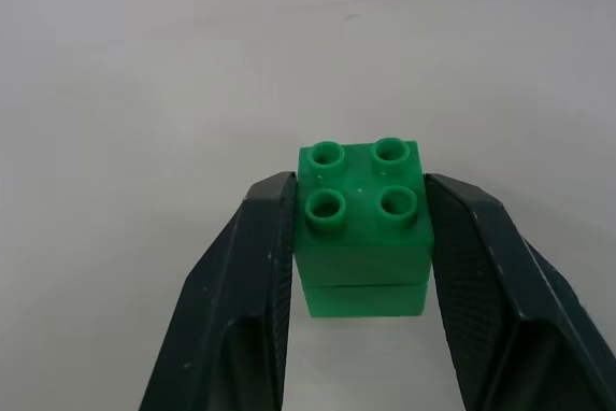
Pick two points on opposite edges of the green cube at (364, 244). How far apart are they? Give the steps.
Real size ~ 4.1 cm
Opposite edges: (364, 143), (364, 316)
Apparent size = 316 - 143 = 173 px
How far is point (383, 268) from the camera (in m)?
0.095
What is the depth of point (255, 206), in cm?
7.6
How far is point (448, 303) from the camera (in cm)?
8.0
